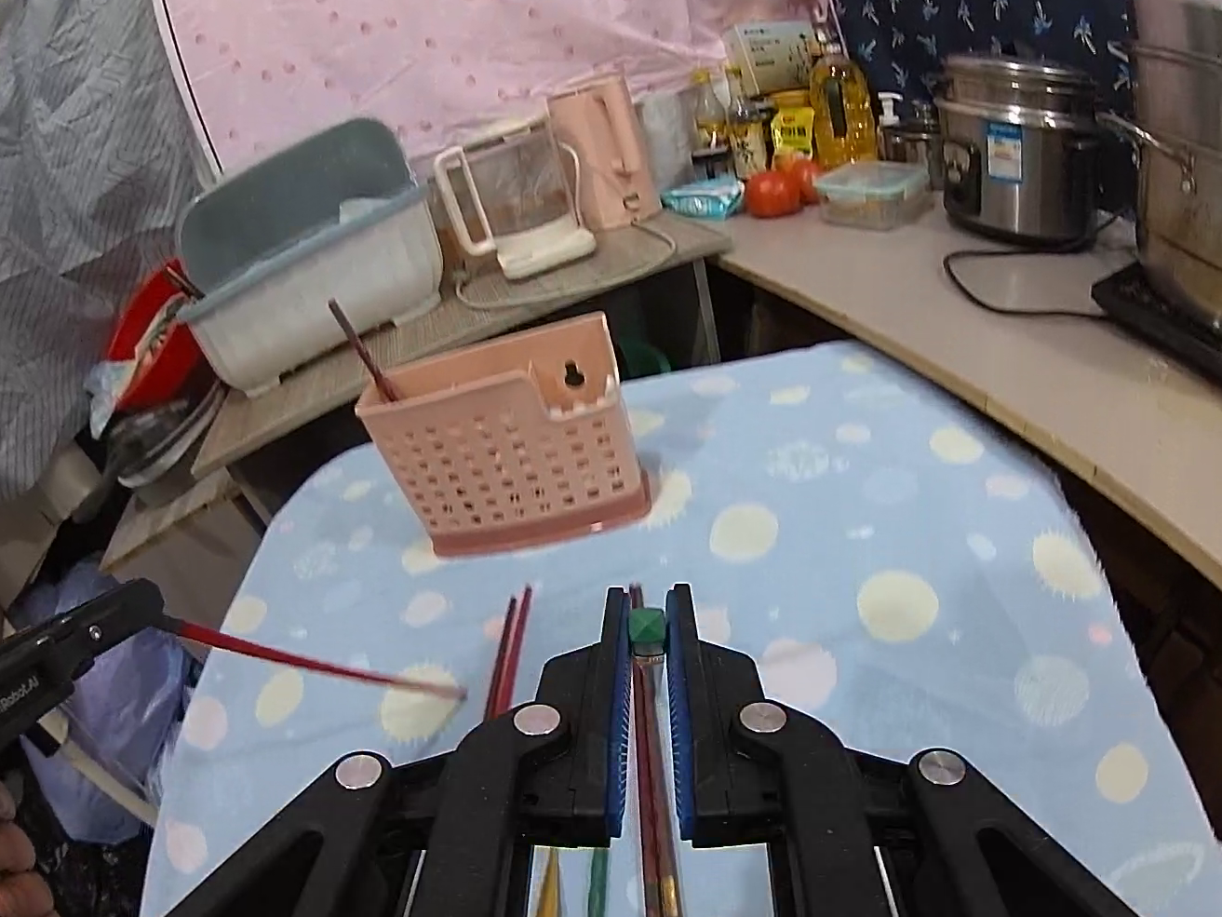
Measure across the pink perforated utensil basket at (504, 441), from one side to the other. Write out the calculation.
Physical span ≈ 16.0 cm
Opposite edges: (475, 345), (529, 546)
Span in the image = √((529 − 475)² + (546 − 345)²) = 208 px
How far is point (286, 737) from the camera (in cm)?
32.8
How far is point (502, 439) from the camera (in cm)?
38.8
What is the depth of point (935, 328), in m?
0.51
